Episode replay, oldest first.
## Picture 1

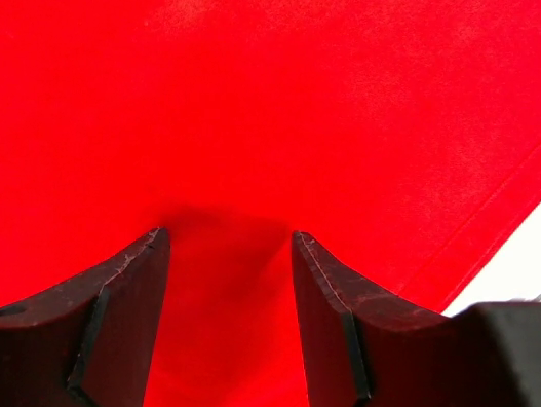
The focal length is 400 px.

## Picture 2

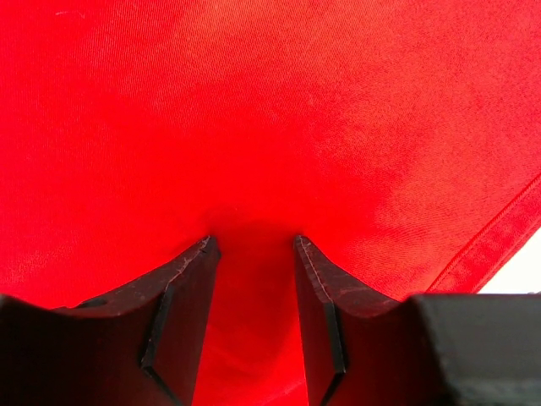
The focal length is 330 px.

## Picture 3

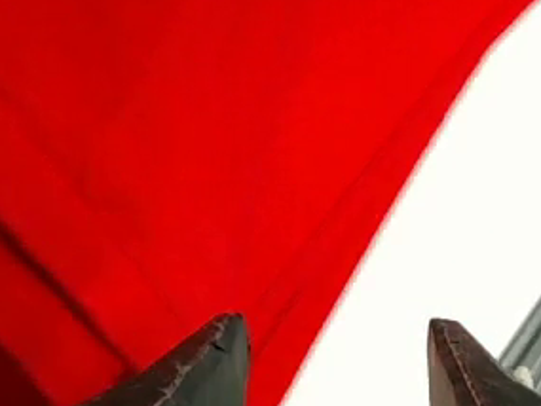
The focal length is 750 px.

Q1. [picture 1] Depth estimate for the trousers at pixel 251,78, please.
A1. 151 mm

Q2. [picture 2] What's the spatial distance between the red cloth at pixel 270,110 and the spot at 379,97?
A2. 46 mm

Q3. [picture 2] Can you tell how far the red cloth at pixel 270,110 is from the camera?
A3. 131 mm

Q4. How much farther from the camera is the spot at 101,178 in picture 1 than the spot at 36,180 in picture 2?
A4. 25 mm

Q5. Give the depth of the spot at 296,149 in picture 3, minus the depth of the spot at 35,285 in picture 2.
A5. 111 mm

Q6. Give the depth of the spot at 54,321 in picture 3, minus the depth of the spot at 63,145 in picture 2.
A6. 74 mm

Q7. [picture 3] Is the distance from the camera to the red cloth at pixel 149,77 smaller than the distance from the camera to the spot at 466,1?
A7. yes

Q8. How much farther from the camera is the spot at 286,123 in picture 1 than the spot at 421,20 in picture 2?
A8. 35 mm

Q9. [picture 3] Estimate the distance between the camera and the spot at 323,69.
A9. 266 mm

